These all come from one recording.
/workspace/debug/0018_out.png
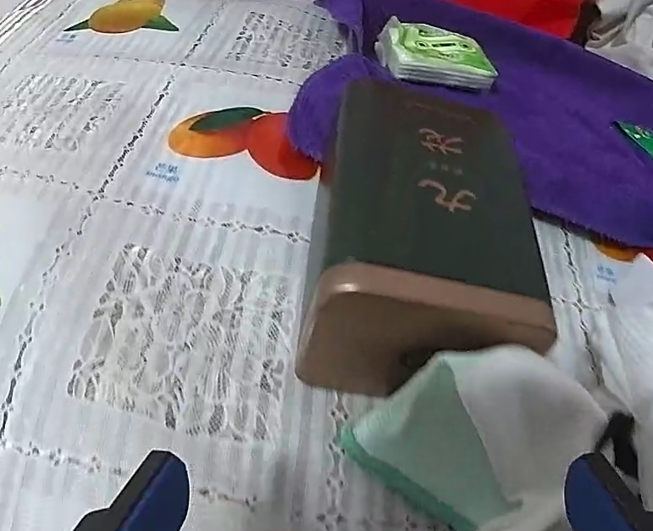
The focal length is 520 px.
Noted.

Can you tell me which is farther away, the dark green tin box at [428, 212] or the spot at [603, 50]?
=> spot at [603, 50]
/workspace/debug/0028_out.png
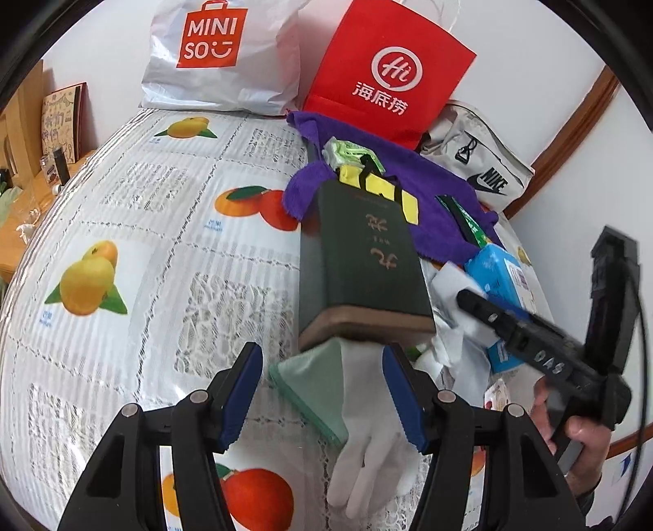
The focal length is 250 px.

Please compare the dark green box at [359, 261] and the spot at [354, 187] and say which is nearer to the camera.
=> dark green box at [359, 261]
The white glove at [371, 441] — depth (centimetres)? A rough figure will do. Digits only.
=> 14
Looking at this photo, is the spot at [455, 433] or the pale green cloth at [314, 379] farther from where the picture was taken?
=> pale green cloth at [314, 379]
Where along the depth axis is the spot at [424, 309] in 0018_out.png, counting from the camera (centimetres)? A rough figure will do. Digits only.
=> 15
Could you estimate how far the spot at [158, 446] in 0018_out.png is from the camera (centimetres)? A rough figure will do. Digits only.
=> 16
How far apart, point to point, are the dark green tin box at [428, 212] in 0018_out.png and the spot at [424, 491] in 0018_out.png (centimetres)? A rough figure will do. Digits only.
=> 9
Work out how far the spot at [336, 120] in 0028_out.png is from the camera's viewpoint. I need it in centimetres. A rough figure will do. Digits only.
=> 32
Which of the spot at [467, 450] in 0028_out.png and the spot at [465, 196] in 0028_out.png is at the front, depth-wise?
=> spot at [467, 450] in 0028_out.png
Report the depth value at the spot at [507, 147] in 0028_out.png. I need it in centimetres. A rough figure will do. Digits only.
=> 40
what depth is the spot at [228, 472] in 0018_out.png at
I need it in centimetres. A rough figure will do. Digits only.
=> 16
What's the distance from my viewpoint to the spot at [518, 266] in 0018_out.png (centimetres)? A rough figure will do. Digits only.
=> 16
